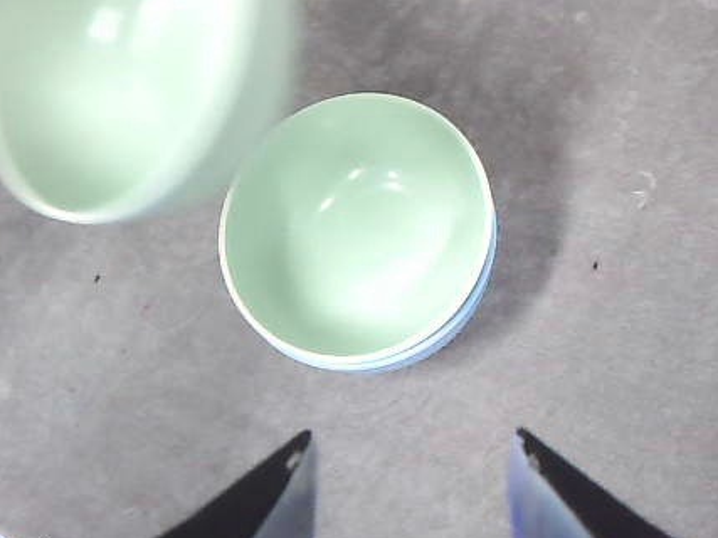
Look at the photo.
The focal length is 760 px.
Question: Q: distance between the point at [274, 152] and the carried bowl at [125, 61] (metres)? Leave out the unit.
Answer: 0.080

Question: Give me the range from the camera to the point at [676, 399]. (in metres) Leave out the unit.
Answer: 0.355

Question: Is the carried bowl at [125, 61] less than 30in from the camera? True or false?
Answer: True

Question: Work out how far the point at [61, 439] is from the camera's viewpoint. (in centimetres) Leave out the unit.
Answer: 44.6

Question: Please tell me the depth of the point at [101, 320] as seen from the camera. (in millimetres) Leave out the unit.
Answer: 475

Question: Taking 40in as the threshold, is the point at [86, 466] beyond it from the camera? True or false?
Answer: False

